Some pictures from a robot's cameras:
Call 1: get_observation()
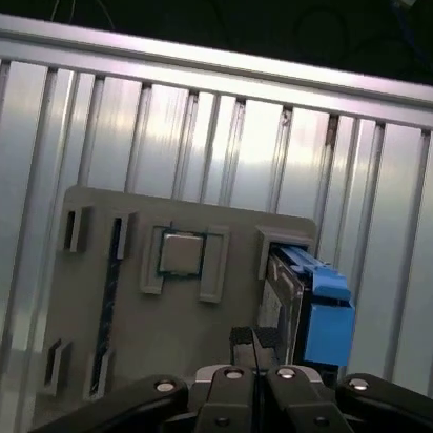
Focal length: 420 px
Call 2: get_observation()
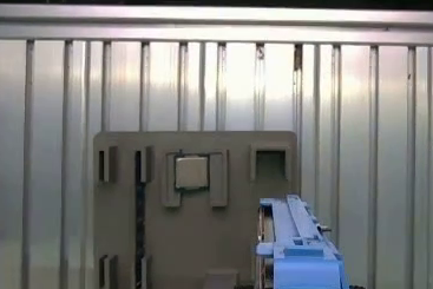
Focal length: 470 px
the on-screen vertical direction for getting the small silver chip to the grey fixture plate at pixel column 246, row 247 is down
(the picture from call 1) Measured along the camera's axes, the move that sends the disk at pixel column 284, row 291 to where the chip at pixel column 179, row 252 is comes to 0.069m left, 0.005m up and 0.101m forward.
